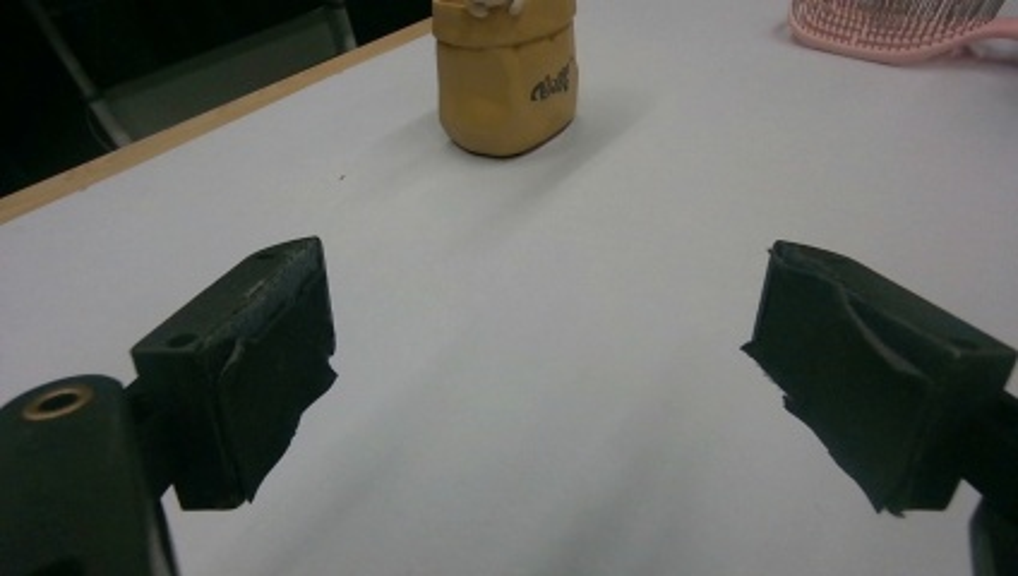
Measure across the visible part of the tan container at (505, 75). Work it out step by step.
Physical size ≈ 7.9 cm
Opposite edges: (438, 79), (577, 79)
Size in the image = 577 − 438 = 139 px
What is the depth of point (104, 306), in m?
0.238
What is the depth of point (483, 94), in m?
0.271
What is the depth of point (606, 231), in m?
0.238
